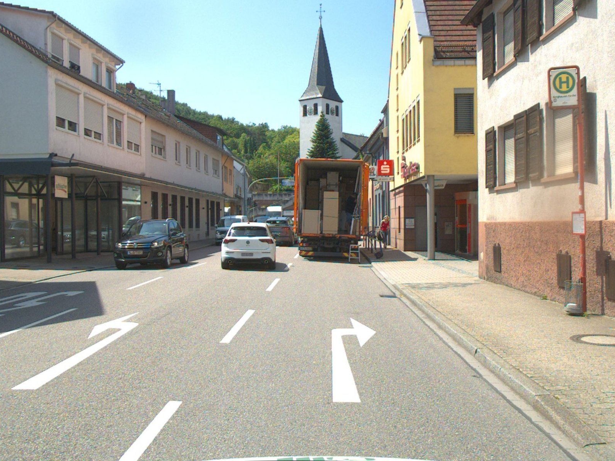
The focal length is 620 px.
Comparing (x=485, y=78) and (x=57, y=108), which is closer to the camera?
(x=485, y=78)

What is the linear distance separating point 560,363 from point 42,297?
1107 centimetres

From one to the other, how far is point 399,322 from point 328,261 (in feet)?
47.3

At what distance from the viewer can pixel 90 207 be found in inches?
1163

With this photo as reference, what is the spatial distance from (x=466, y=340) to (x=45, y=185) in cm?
2182

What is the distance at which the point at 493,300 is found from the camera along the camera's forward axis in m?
11.6

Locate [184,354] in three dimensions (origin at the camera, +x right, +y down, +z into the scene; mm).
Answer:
(-1440, 1386, 7253)

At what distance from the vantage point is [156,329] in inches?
351

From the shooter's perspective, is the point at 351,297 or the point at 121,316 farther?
the point at 351,297

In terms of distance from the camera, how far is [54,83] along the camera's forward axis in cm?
2251

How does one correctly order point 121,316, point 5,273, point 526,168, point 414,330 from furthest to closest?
point 5,273
point 526,168
point 121,316
point 414,330

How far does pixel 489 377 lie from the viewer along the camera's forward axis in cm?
648

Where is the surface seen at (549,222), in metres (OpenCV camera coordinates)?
(4.55, -0.15, 11.79)

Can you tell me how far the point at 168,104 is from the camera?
52.8 m

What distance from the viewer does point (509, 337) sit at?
7.96 metres

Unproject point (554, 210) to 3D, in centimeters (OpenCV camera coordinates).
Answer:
(462, -36, 1173)

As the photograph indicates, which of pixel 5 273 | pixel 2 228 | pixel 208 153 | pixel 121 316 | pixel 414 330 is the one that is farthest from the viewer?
pixel 208 153

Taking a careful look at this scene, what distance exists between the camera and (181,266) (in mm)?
21992

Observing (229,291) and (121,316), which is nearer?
(121,316)

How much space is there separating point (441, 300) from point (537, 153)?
3.41 metres

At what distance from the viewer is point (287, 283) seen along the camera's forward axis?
1586 centimetres

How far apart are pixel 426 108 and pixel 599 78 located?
13.9 metres

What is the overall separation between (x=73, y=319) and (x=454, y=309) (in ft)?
20.9
